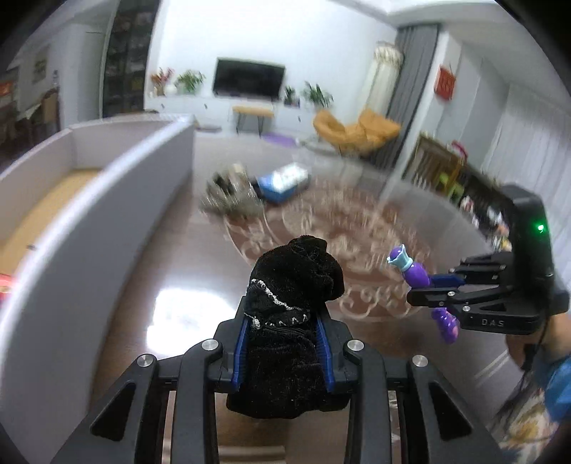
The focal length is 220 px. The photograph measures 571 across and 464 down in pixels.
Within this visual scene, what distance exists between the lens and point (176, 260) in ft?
0.740

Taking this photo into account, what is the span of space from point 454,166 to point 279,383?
244.8cm

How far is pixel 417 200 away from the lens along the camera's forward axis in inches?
22.21

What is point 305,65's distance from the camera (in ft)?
6.930

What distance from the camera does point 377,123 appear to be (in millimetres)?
1987

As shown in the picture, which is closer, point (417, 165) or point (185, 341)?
point (185, 341)

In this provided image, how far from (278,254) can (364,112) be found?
2.794m

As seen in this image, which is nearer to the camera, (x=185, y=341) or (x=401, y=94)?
(x=185, y=341)

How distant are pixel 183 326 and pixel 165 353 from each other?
3.1 centimetres

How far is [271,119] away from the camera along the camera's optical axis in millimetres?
2473

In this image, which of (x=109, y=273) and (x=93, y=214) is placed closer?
(x=93, y=214)

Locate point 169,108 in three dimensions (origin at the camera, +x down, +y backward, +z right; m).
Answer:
(-1.863, -2.232, -1.477)

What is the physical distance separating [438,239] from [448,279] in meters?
0.300

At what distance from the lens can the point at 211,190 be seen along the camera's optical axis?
30.1cm

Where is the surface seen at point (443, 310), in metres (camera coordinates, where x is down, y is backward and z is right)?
(0.069, -0.188, 0.182)

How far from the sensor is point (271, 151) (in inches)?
21.66

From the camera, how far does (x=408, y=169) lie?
217.7 cm
